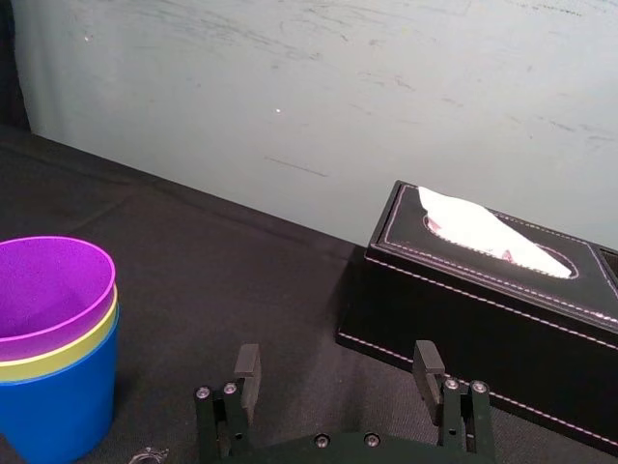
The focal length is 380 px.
Input: Please report the distance between the lens and the spot at pixel (339,342). No need to be exact.
Output: The spot at pixel (339,342) appears at a camera distance of 30 cm.
Input: Depth reading at the black tissue box at (463,301)? No need to be exact.
Output: The camera sees the black tissue box at (463,301) at a depth of 24 cm.
Input: How far back from the lens is the soft white paper tissue at (483,232)? No need to be exact.
Output: From the viewpoint of this photo, the soft white paper tissue at (483,232) is 28 cm away.
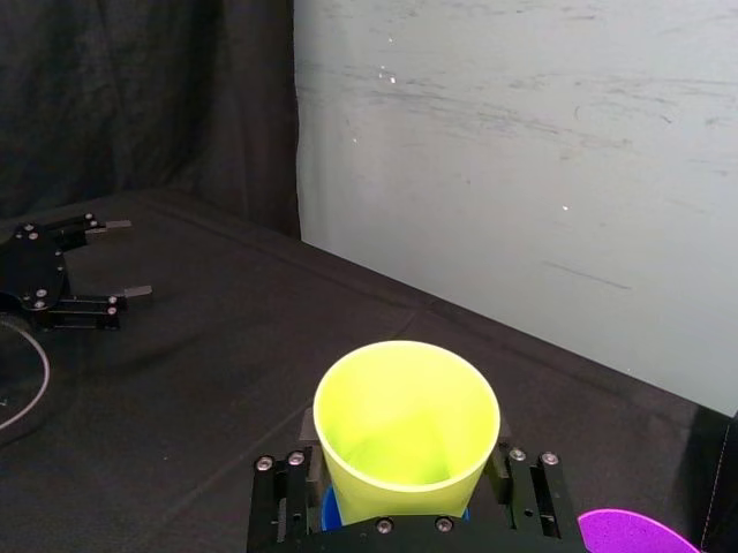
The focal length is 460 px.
Input: Please report the distance between the lens and the spot at pixel (546,482). No need to be exact.
Output: The spot at pixel (546,482) appears at a camera distance of 14 cm.
Input: Depth reading at the yellow-green cup at (406,432)? No need to be exact.
Output: The camera sees the yellow-green cup at (406,432) at a depth of 19 cm.
Input: How far back from the lens is the spot at pixel (442,523)? No need to be exact.
Output: From the viewpoint of this photo, the spot at pixel (442,523) is 12 cm away.
